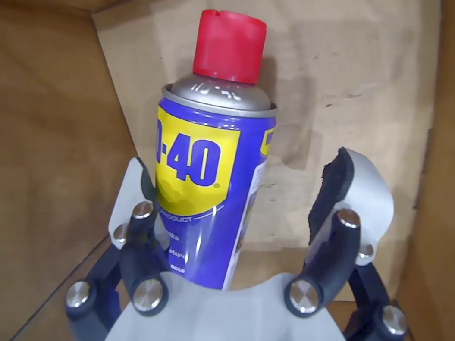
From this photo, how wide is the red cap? The real width of the red cap is roughly 2.9 centimetres.
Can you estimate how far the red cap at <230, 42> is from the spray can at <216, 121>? Going straight from the spray can at <216, 121> to the red cap at <230, 42> covers 3.4 centimetres.
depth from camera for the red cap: The camera depth at the red cap is 8.4 centimetres.
